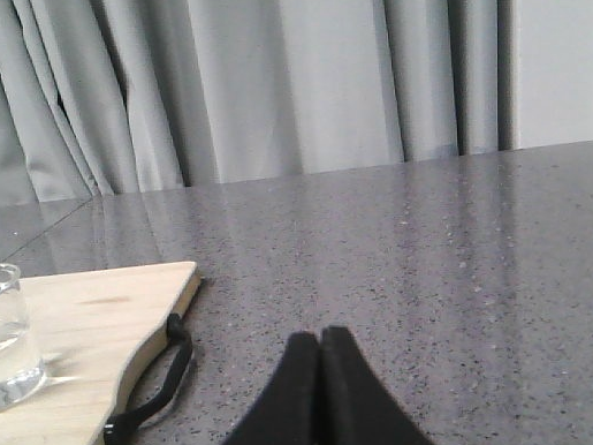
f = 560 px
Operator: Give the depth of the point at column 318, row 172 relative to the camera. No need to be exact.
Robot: 76 centimetres
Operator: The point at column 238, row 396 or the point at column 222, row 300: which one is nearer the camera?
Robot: the point at column 238, row 396
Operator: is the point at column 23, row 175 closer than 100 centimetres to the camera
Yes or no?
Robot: yes
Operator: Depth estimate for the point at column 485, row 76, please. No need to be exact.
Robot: 70 centimetres
